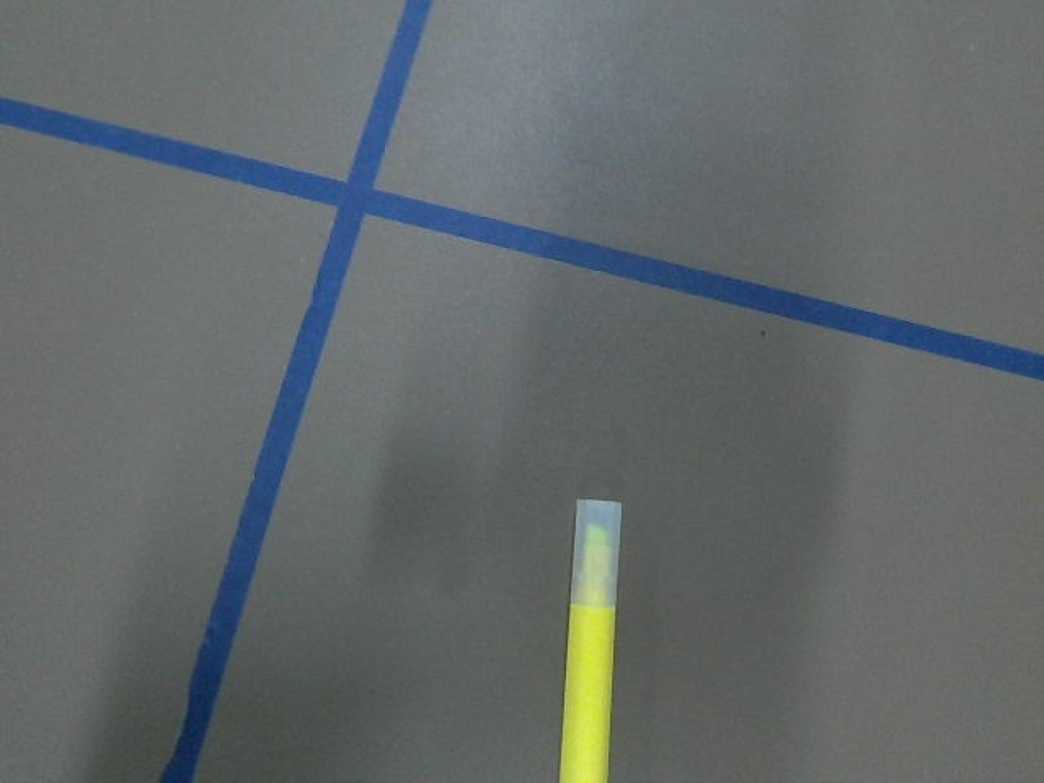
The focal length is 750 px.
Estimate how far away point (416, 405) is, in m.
0.26
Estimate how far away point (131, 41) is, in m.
0.27
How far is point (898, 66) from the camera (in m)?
0.29
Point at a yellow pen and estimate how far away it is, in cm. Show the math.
Location: (596, 545)
Edge pixels: (567, 640), (613, 643)
Span in the image = √((613 − 567)² + (643 − 640)²) = 46 px
True span ≈ 1.5 cm
Depth = focal length × true span / span in the image = 750 × 1.5 / 46 = 24.5 cm
